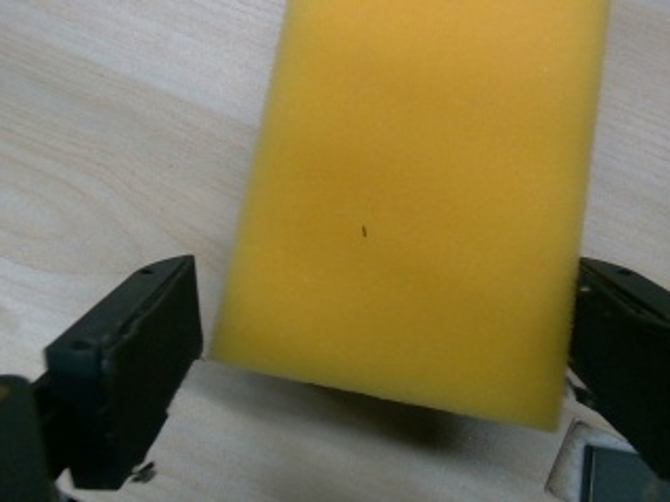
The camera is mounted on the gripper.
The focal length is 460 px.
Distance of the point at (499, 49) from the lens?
9 cm

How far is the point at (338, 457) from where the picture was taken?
12 cm

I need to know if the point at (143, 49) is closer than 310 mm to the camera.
Yes

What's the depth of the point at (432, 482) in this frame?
12 cm

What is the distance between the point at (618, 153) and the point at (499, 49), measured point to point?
6 cm

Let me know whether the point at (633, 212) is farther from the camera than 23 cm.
No

